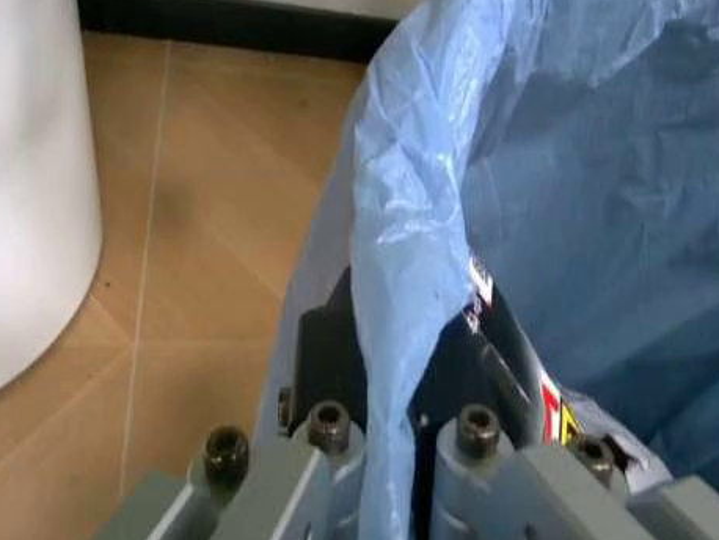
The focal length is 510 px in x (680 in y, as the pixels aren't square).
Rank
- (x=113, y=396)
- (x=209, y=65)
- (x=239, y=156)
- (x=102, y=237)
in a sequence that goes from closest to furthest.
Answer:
(x=113, y=396)
(x=102, y=237)
(x=239, y=156)
(x=209, y=65)

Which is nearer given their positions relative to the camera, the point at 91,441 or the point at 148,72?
the point at 91,441

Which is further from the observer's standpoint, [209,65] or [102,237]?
[209,65]

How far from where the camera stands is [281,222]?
2.119ft

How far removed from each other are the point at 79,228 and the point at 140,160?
18.4 cm

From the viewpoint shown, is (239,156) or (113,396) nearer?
(113,396)

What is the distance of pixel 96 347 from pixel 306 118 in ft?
1.342

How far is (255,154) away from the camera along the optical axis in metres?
0.703

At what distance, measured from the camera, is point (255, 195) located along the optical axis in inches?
25.98

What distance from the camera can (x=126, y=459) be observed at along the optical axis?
441 millimetres

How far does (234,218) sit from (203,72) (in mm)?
245

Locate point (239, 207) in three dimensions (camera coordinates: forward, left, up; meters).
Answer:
(0.642, 0.153, 0.059)

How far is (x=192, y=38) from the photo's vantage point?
31.80 inches

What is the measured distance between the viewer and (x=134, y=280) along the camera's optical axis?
21.44 inches

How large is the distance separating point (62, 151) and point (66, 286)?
4.22 inches

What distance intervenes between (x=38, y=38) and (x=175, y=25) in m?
0.466

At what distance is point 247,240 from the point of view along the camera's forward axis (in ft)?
2.015

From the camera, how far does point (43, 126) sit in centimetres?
38.6

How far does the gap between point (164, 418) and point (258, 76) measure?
1.551 feet

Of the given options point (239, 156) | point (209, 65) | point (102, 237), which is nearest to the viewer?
point (102, 237)

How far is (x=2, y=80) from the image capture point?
1.101ft

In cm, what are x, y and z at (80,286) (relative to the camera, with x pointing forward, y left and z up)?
(50.0, 28.3, -1.2)

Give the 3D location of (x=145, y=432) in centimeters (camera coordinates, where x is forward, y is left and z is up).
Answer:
(45.8, 20.0, -11.3)
